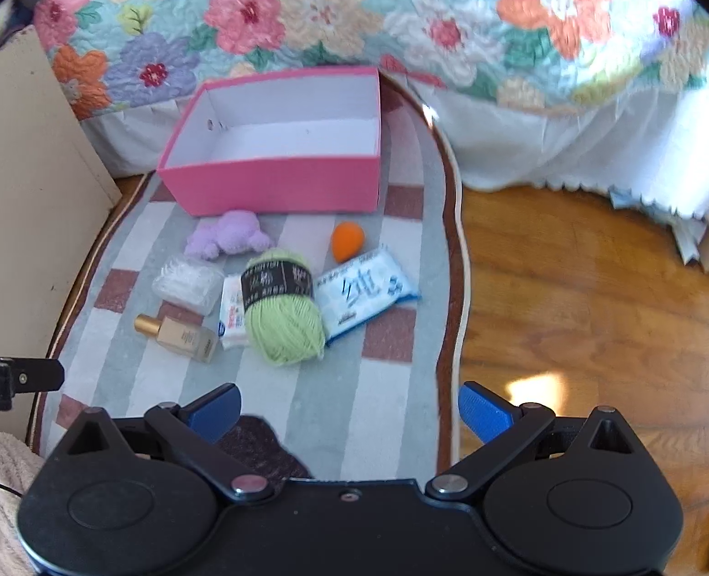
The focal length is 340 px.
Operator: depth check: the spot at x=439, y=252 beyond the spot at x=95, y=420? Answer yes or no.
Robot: Yes
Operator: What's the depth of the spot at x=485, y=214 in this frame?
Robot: 0.482 m
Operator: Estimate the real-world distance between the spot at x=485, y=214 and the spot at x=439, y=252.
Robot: 0.114 m
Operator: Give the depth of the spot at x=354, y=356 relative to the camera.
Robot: 0.369 m
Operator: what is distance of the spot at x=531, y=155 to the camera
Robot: 0.414 m
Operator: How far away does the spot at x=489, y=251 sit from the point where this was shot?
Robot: 0.448 m
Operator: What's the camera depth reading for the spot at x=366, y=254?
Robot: 0.406 m
